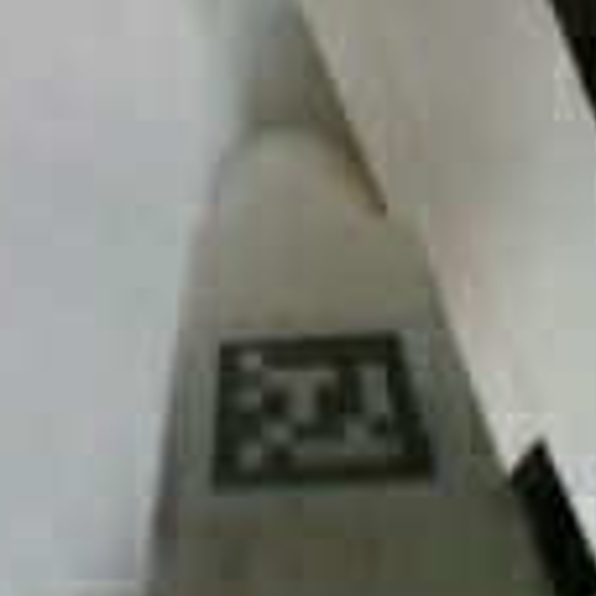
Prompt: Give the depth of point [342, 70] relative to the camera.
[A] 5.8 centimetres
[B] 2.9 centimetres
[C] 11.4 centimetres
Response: C

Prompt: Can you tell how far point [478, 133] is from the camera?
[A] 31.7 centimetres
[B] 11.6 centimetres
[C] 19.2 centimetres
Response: B

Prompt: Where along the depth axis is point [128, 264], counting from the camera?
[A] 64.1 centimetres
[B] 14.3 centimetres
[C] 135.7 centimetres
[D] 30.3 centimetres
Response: B

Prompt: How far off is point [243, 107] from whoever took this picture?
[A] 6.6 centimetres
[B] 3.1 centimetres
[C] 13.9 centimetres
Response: C

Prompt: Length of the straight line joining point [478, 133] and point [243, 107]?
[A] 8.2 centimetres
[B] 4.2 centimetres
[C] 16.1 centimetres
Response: B

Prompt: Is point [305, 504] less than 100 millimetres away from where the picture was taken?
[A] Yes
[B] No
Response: A

